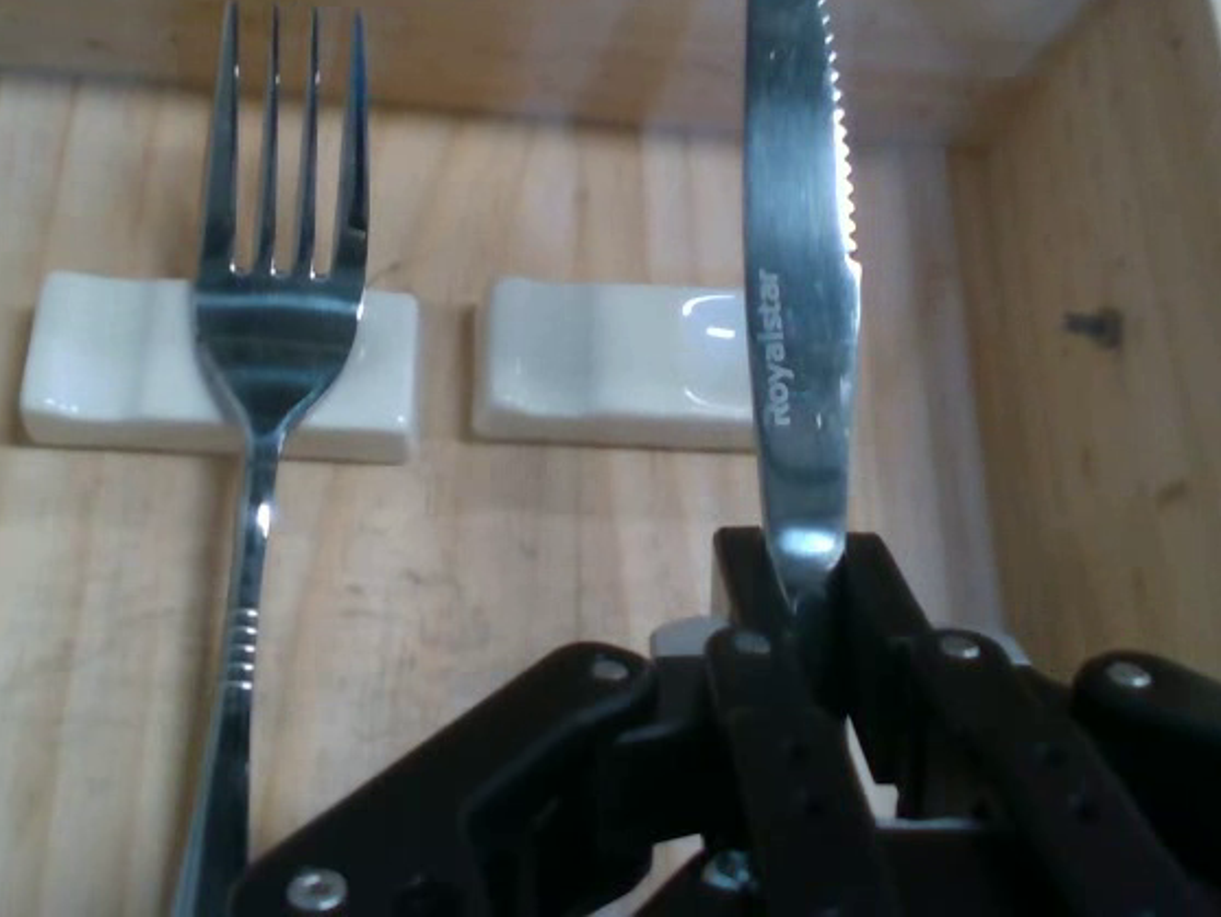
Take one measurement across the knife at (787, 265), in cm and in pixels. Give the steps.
Physical size ≈ 1.5 cm
Endpoints: (744, 266), (858, 265)
Apparent size = √((858 − 744)² + (266 − 265)²) = 114 px
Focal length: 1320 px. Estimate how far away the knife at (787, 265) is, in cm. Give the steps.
Distance from the camera = focal length × physical size / apparent size = 1320 × 1.5 / 114 = 17.4 cm
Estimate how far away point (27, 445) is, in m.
0.266
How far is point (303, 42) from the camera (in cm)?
28.4
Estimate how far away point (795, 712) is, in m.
0.121
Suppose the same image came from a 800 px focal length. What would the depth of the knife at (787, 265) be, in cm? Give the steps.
Distance from the camera = focal length × physical size / apparent size = 800 × 1.5 / 114 = 10.5 cm
